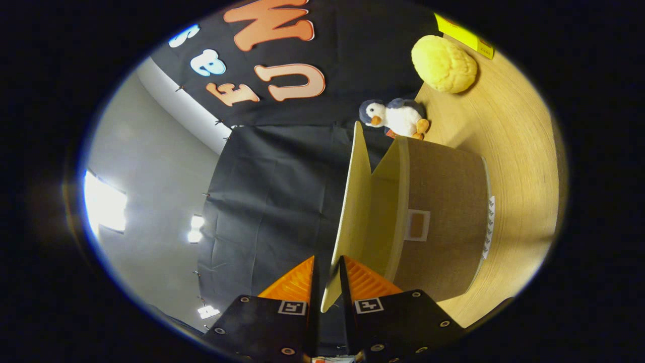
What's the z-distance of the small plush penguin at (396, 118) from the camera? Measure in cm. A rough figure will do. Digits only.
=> 42
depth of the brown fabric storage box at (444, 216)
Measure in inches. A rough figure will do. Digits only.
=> 6
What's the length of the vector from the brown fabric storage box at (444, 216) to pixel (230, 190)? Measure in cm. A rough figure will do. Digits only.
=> 126
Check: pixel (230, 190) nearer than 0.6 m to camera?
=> Nope.
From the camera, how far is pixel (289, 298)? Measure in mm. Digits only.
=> 68
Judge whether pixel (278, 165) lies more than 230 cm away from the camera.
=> Nope.
